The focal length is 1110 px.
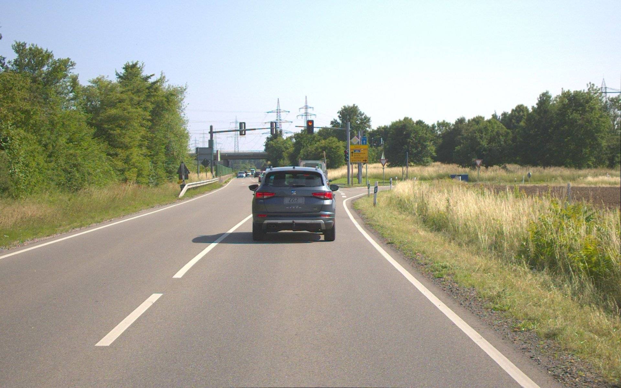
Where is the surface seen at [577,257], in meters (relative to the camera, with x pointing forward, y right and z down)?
(16.90, 4.10, 1.02)

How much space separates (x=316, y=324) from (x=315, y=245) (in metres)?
11.5

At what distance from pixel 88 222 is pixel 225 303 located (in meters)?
18.1

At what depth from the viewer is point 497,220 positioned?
23.7 metres

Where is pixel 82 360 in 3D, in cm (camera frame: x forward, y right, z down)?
(893, -182, 136)

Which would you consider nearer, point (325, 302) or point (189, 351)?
point (189, 351)

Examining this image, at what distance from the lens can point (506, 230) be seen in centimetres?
2234

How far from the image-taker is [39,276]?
15512mm

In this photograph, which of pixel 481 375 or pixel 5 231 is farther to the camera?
pixel 5 231

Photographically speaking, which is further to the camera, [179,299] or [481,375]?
[179,299]

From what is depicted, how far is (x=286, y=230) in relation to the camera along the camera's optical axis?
76.6 feet

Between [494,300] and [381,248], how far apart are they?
8.61 metres

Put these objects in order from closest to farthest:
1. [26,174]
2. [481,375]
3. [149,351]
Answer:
[481,375] → [149,351] → [26,174]

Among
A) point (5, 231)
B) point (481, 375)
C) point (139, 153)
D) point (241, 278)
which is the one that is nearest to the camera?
point (481, 375)

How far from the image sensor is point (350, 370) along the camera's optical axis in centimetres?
849

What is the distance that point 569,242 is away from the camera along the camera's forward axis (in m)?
17.0

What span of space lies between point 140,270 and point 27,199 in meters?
19.5

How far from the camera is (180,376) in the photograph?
8204 millimetres

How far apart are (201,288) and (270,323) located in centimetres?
321

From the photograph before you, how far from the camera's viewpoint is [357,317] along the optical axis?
11.4 meters

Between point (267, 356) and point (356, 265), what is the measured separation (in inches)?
334

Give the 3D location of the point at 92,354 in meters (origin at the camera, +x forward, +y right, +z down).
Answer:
(9.07, -1.77, 1.34)

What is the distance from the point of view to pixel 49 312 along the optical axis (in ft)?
38.8
